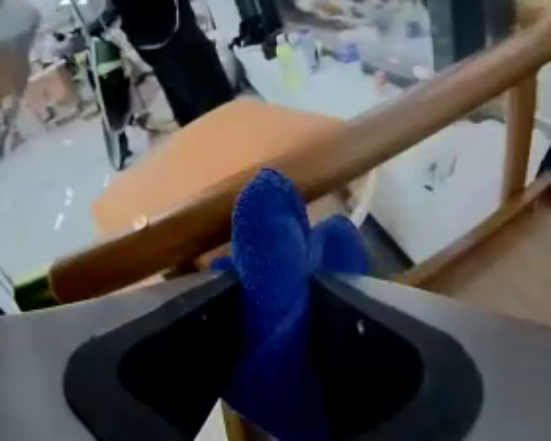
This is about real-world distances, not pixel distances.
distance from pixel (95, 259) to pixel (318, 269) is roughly 0.098m
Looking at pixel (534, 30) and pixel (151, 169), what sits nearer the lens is pixel (534, 30).
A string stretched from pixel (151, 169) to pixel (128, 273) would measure 0.534m.
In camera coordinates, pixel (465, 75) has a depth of 0.118m.
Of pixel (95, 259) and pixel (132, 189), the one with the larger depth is pixel (132, 189).
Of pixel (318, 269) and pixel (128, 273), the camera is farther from pixel (128, 273).
